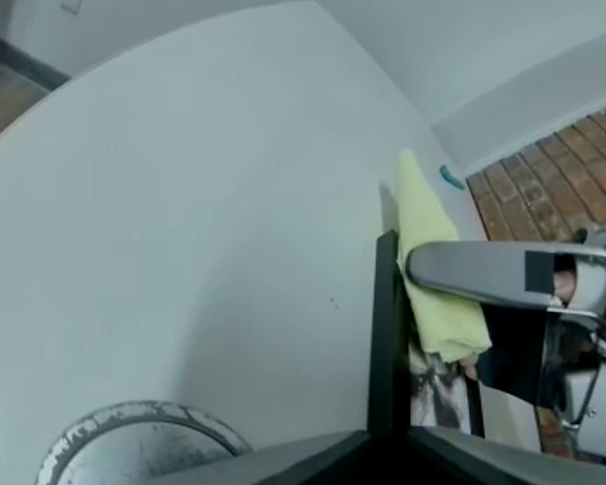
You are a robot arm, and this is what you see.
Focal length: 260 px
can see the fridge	False.
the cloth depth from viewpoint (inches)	4.8
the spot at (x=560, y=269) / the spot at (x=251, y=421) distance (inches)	5.6
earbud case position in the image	Not found.
